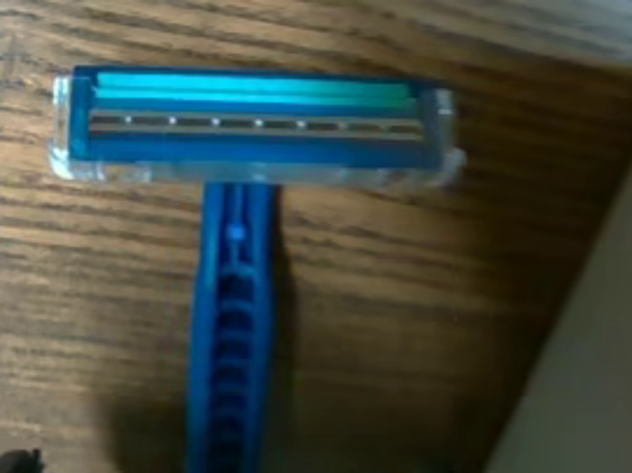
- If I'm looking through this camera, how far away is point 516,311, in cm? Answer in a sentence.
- From the viewpoint of this photo, point 516,311 is 12.1 cm away.
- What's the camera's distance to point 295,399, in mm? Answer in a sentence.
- From where the picture was taken, point 295,399 is about 121 mm away.
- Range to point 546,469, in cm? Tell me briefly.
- Point 546,469 appears at a camera distance of 11.7 cm.
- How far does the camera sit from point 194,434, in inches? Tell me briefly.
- Point 194,434 sits 4.5 in from the camera.
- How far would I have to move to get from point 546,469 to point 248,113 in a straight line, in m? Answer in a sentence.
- The direct distance between point 546,469 and point 248,113 works out to 0.073 m.
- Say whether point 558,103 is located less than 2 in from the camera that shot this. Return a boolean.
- False
